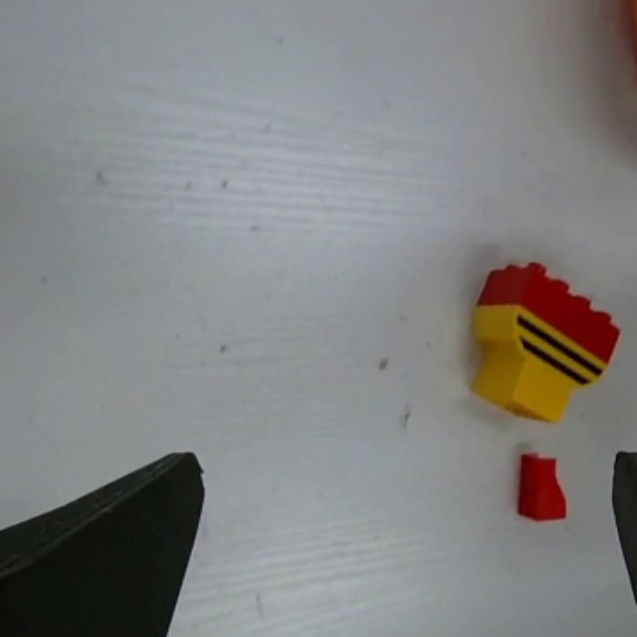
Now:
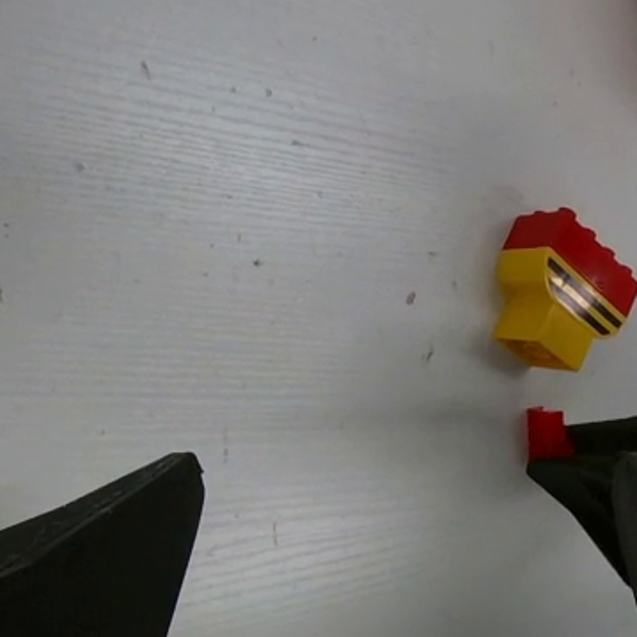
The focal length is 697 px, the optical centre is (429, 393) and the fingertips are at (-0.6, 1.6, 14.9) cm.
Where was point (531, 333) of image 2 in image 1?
[506, 391]
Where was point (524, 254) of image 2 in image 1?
[496, 311]
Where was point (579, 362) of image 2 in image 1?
[557, 414]
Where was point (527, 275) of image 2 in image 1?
[500, 333]
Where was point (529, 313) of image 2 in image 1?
[503, 370]
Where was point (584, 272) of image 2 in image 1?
[557, 325]
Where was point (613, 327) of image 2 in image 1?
[592, 375]
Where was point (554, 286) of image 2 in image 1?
[526, 343]
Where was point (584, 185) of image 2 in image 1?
[561, 231]
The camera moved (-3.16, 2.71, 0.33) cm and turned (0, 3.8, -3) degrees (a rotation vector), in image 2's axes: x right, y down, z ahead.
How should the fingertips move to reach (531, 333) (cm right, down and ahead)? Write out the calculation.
In image 1: (506, 391)
Lens distortion: small
Without the rotation = (506, 391) rotated by (0, -3.8, 3) degrees = (460, 394)
Shift in x = 460 - 531 = -71 px
Pixels from centre = 460 - 429 = 31 px
Depth = (focal length * move right - pixels from centre * move ahead) / shift = (697 * (-3.16) - 31 * 0.33) / (-71) = (-2202.52 - 10.23) / (-71) = -2212.75 / (-71) = 31.2 cm
Right of the camera = (x - centre x) * depth / focal length = (531 - 429) * 31.2 / 697 = 4.6 cm
Down from the camera = (y - centre y) * depth / focal length = (333 - 393) * 31.2 / 697 = -2.7 cm
Offset = (right, down, depth) - fingertips = (4.6, -2.7, 31.2) - (-0.6, 1.6, 14.9) = (5.2, -4.3, 16.3) cm
Between the fingers? no
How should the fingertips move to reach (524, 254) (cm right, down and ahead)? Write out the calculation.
In image 1: (496, 311)
Lens distortion: small
Without the rotation = (496, 311) rotated by (0, -3.8, 3) degrees = (454, 314)
Shift in x = 454 - 524 = -70 px
Pixels from centre = 454 - 429 = 25 px
Depth = (focal length * move right - pixels from centre * move ahead) / shift = (697 * (-3.16) - 25 * 0.33) / (-70) = (-2202.52 - 8.25) / (-70) = -2210.77 / (-70) = 31.6 cm
Right of the camera = (x - centre x) * depth / focal length = (524 - 429) * 31.6 / 697 = 4.3 cm
Down from the camera = (y - centre y) * depth / focal length = (254 - 393) * 31.6 / 697 = -6.3 cm
Offset = (right, down, depth) - fingertips = (4.3, -6.3, 31.6) - (-0.6, 1.6, 14.9) = (4.9, -7.9, 16.7) cm
Between the fingers? no
